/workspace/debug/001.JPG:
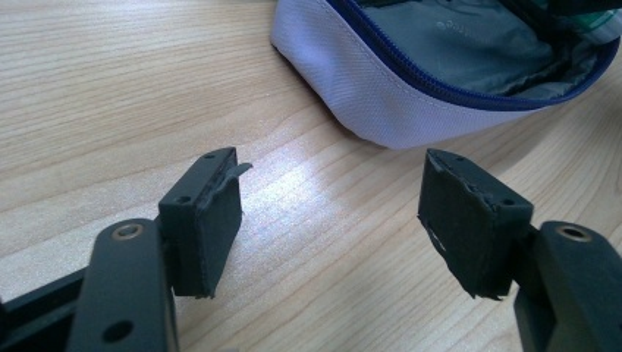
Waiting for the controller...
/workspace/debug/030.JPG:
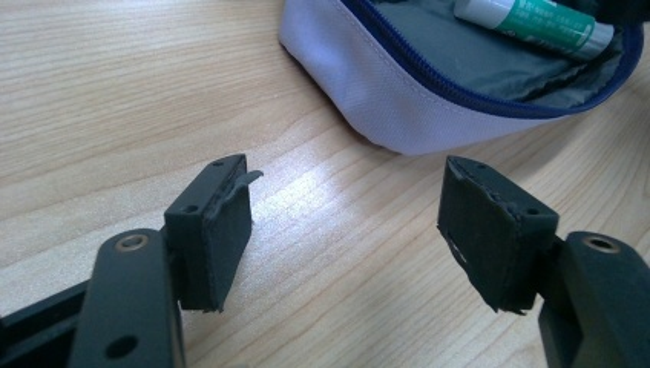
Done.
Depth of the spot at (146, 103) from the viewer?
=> 0.13 m
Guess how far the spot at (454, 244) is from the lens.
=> 0.10 m
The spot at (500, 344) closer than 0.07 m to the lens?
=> No
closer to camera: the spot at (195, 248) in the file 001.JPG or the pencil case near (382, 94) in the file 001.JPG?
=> The spot at (195, 248) in the file 001.JPG
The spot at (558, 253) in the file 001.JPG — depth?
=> 0.06 m
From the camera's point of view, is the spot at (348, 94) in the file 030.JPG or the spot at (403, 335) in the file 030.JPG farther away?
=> The spot at (348, 94) in the file 030.JPG
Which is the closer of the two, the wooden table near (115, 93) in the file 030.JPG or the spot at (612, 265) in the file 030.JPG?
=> The spot at (612, 265) in the file 030.JPG
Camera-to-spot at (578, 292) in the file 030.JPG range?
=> 0.06 m
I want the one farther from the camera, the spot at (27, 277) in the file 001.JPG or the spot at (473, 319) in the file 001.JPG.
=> The spot at (473, 319) in the file 001.JPG
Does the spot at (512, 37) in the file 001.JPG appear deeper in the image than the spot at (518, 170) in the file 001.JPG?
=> Yes
